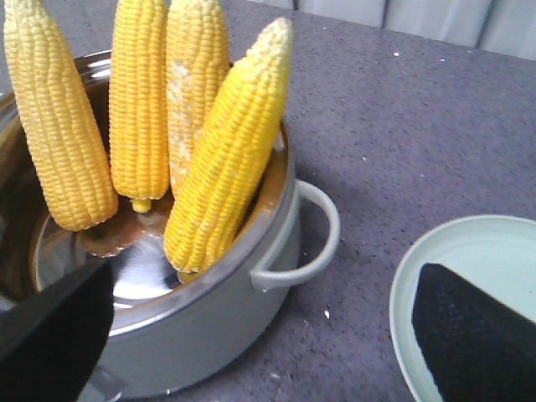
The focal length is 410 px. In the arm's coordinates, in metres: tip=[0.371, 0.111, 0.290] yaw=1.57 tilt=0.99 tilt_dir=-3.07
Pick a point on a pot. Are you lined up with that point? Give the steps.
Pot: pixel (176, 332)
Where the gripper would land if lowered vertically: below the picture
Offset right in the picture ≈ -0.059 m
Offset up in the picture ≈ 0.022 m
Picture right, in the arm's axes = (cos(yaw), sin(yaw)) = (cos(1.57), sin(1.57)) = (0.001, 1.000)
Picture up, in the arm's axes = (-sin(yaw), cos(yaw)) = (-1.000, 0.001)
Move = offset right × picture right + offset up × picture up = -0.059 × (0.001, 1.000) + 0.022 × (-1.000, 0.001) = (-0.022, -0.059) m
Goal = tip + move = (0.371, 0.111) + (-0.022, -0.059) = (0.349, 0.052) m
Distance to move = √((-0.022)² + (-0.059)²) = 0.063 m
Lined up (within 0.02 m)? 0.063 ≥ 0.02, so no
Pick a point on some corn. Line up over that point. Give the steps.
Corn: pixel (64, 140)
Where the gripper would land if lowered vertically: below the picture
Offset right in the picture ≈ -0.158 m
Offset up in the picture ≈ 0.157 m
Picture right, in the arm's axes = (cos(yaw), sin(yaw)) = (cos(1.57), sin(1.57)) = (0.001, 1.000)
Picture up, in the arm's axes = (-sin(yaw), cos(yaw)) = (-1.000, 0.001)
Move = offset right × picture right + offset up × picture up = -0.158 × (0.001, 1.000) + 0.157 × (-1.000, 0.001) = (-0.157, -0.158) m
Goal = tip + move = (0.371, 0.111) + (-0.157, -0.158) = (0.214, -0.047) m
Distance to move = √((-0.157)² + (-0.158)²) = 0.223 m
Lined up before the move (within 0.02 m)? 0.223 ≥ 0.02, so no
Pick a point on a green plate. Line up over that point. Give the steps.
Green plate: pixel (490, 249)
Where the gripper would land if lowered vertically: below the picture
Offset right in the picture ≈ 0.169 m
Offset up in the picture ≈ 0.118 m
Picture right, in the arm's axes = (cos(yaw), sin(yaw)) = (cos(1.57), sin(1.57)) = (0.001, 1.000)
Picture up, in the arm's axes = (-sin(yaw), cos(yaw)) = (-1.000, 0.001)
Move = offset right × picture right + offset up × picture up = 0.169 × (0.001, 1.000) + 0.118 × (-1.000, 0.001) = (-0.118, 0.169) m
Goal = tip + move = (0.371, 0.111) + (-0.118, 0.169) = (0.253, 0.280) m
Distance to move = √((-0.118)² + 0.169²) = 0.206 m
Lined up before the move (within 0.02 m)? 0.206 ≥ 0.02, so no
